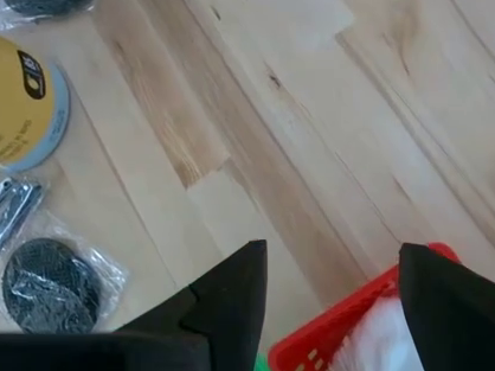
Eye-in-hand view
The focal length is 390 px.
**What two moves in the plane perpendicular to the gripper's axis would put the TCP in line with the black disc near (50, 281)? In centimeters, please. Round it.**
left 20 centimeters, then down 12 centimeters

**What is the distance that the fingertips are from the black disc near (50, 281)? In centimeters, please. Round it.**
28 centimeters

